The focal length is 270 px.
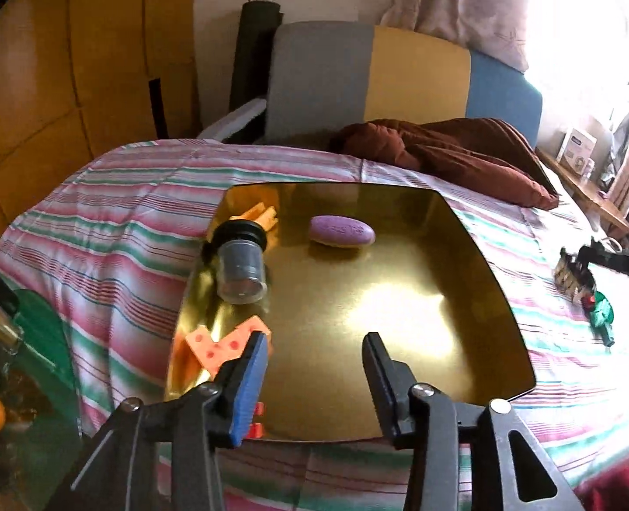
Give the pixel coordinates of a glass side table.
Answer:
(32, 355)

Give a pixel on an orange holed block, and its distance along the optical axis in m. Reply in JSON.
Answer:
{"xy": [224, 346], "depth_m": 0.187}

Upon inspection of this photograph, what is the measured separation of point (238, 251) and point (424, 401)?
200 millimetres

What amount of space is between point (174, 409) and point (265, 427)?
135 millimetres

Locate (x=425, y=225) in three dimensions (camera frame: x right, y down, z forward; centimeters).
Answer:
(15.5, -4.3, 35.0)

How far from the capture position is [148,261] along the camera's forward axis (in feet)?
0.951

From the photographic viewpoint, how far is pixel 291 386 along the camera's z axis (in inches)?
7.78

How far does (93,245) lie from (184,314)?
0.268 meters

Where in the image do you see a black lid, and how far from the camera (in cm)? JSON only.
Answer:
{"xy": [240, 234], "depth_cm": 24.3}

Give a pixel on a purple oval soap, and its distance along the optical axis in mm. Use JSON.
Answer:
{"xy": [342, 231], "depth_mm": 300}

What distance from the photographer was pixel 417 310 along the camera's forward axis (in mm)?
258

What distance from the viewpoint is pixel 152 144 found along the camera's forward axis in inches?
23.20

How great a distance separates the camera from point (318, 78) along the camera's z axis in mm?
840

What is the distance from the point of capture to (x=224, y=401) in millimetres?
68

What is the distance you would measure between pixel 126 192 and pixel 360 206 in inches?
16.67

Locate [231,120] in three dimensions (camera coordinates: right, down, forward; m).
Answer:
(-0.255, -0.422, 0.732)

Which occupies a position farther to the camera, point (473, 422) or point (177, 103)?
point (177, 103)

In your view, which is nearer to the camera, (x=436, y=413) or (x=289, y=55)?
(x=436, y=413)

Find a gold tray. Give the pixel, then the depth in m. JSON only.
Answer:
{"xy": [469, 311], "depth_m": 0.251}

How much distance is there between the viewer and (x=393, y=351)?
22.4 cm

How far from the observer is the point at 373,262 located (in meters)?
0.302

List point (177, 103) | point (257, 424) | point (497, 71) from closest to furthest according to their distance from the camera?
point (257, 424), point (497, 71), point (177, 103)
